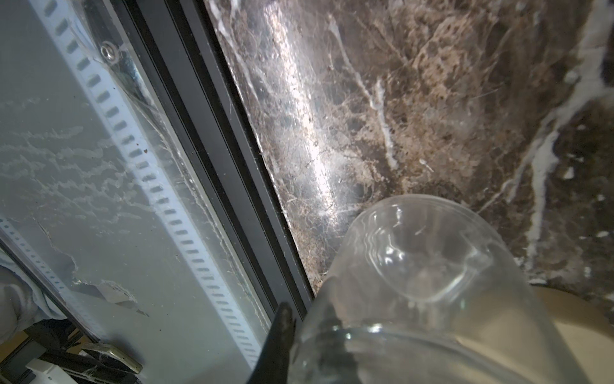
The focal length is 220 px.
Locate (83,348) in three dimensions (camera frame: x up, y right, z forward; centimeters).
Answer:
(-31.3, -47.4, 45.7)

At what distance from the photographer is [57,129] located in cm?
19.8

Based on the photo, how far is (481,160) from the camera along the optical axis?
0.371 ft

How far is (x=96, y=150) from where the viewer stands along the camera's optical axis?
0.638 ft

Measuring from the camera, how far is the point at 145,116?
162mm

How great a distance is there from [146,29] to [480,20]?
0.184m

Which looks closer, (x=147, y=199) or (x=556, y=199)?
(x=556, y=199)

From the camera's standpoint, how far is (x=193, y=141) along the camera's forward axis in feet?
0.533

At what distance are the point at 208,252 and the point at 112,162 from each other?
0.379 ft

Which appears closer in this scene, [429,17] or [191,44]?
[429,17]

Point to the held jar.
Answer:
[432, 266]

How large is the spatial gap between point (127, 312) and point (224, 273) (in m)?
0.248

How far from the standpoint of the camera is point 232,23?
0.398 ft

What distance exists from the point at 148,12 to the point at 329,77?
0.391 feet

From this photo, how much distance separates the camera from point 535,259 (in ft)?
0.413

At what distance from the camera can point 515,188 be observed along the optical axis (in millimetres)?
114

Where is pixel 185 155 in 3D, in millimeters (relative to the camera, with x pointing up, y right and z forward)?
(26, -94, 168)

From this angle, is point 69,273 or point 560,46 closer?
point 560,46
